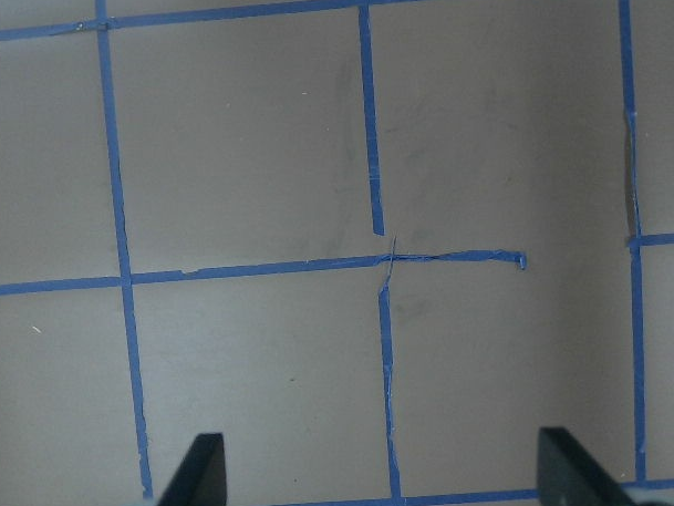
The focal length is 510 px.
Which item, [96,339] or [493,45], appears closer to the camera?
[493,45]

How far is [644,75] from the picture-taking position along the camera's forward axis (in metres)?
0.463

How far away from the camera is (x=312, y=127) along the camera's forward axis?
476mm

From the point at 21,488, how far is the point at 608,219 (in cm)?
62.6

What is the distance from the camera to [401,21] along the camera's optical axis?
467 millimetres

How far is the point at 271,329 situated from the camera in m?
0.490

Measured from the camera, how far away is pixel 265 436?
1.630 ft

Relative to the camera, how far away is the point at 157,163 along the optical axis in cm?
48.3

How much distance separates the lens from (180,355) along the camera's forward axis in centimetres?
49.5

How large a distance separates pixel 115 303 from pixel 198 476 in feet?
1.358

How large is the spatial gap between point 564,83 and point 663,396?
0.308 meters

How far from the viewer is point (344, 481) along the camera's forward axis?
0.497 meters

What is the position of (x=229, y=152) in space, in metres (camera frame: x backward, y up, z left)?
(-0.480, 0.094, 0.100)

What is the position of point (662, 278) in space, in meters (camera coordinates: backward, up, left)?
(-0.474, -0.024, -0.302)

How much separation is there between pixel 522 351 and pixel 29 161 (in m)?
0.500

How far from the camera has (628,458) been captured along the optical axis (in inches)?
19.15

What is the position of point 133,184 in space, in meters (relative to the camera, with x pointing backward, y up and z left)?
(-0.485, 0.065, 0.192)

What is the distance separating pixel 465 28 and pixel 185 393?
1.412 ft

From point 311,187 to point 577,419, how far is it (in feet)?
1.096
